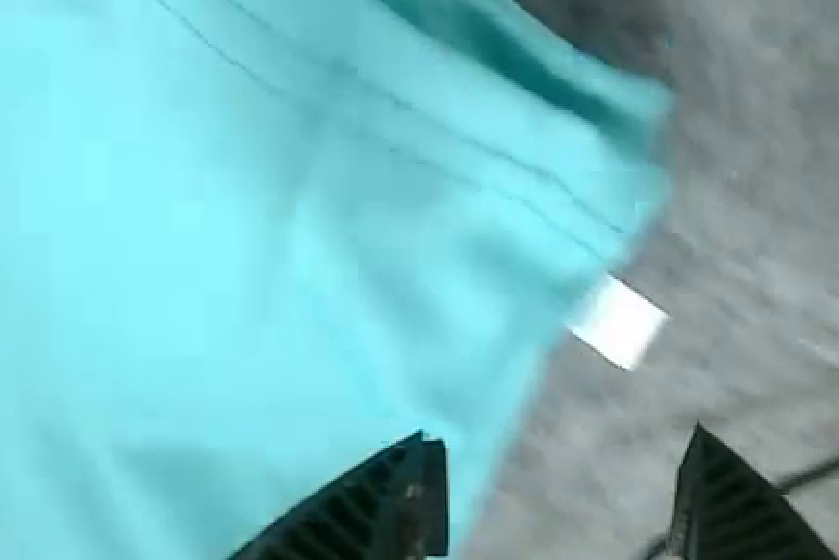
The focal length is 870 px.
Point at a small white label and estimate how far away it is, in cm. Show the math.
Location: (620, 322)
Edge pixels: (587, 302), (650, 344)
Span in the image = √((650 - 587)² + (344 - 302)²) = 76 px
Physical span ≈ 1.7 cm
Depth = focal length × physical span / span in the image = 870 × 1.7 / 76 = 19.5 cm
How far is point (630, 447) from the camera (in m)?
0.203
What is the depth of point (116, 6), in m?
0.159
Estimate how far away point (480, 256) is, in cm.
17.9
